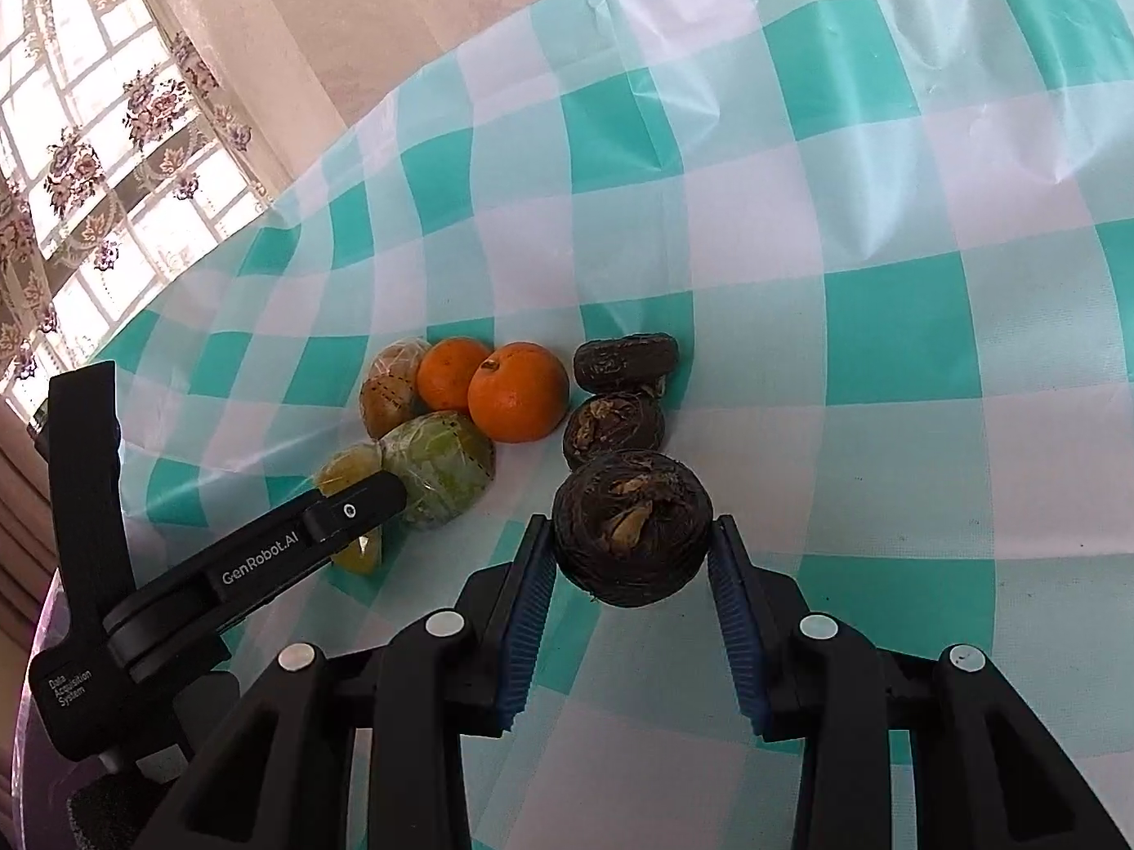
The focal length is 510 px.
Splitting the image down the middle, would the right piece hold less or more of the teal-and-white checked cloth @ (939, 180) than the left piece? more
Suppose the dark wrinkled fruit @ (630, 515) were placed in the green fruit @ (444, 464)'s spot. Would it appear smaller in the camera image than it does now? yes
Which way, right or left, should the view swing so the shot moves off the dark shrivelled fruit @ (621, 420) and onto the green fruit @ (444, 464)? left
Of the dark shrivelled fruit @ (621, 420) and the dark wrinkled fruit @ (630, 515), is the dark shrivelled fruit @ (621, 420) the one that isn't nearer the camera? yes
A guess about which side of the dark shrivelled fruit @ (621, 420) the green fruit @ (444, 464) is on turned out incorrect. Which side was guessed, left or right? right
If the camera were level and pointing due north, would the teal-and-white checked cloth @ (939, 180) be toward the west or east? east
